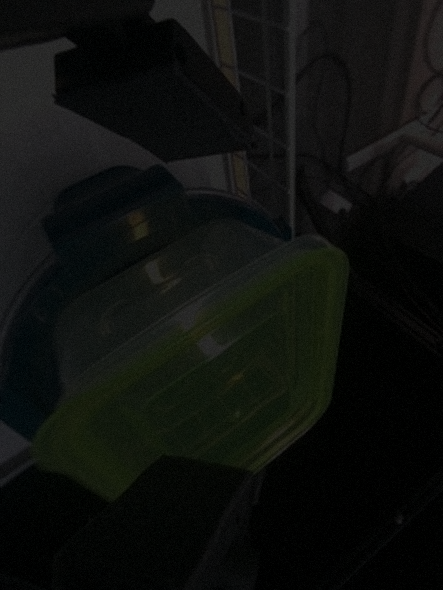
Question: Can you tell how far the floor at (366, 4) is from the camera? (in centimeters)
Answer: approx. 121 cm

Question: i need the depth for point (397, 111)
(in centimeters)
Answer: approx. 162 cm

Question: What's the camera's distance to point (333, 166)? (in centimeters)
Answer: approx. 160 cm

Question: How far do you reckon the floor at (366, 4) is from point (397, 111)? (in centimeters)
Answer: approx. 52 cm

